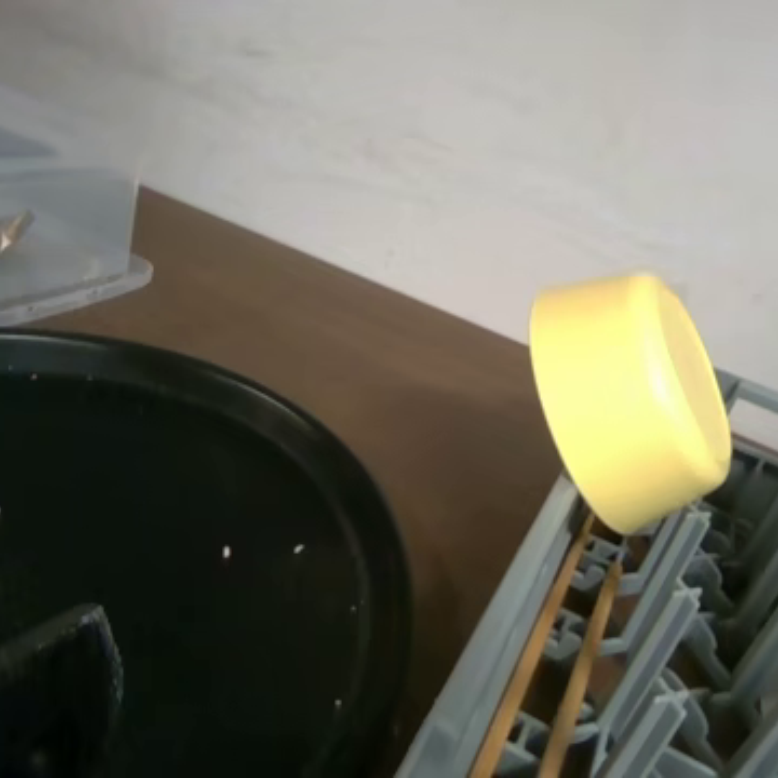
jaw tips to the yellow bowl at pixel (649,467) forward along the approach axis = 13 centimeters
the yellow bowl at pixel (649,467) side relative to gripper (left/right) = right
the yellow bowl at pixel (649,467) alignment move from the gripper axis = right by 7 centimeters; down by 5 centimeters
